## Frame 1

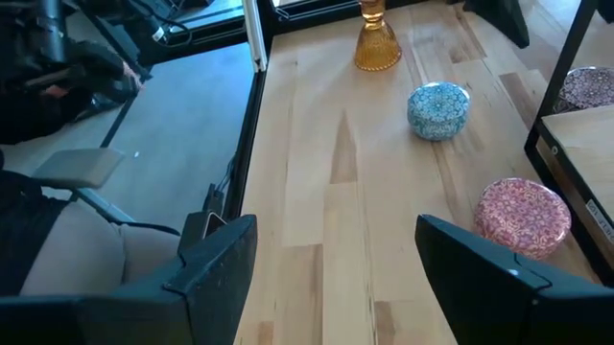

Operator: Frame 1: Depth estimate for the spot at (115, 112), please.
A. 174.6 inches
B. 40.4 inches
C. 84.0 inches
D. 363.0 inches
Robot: C.
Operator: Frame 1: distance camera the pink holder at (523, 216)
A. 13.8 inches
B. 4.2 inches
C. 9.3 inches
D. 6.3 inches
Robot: C.
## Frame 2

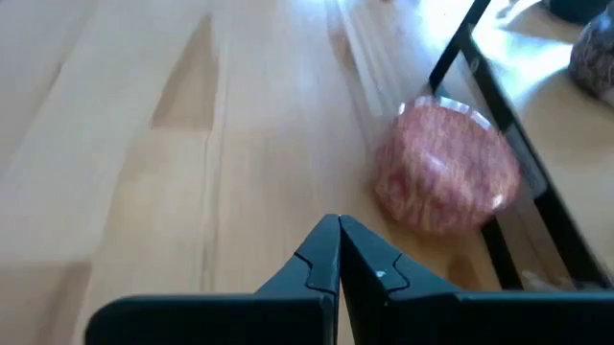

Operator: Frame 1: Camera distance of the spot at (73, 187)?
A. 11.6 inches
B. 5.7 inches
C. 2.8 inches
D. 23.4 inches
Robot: D.
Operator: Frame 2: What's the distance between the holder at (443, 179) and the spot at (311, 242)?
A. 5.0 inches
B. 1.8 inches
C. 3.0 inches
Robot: C.
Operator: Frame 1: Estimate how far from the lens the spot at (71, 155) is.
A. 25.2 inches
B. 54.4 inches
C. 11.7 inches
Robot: A.
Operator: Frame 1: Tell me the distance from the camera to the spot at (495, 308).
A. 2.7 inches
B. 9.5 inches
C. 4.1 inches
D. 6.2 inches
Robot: A.
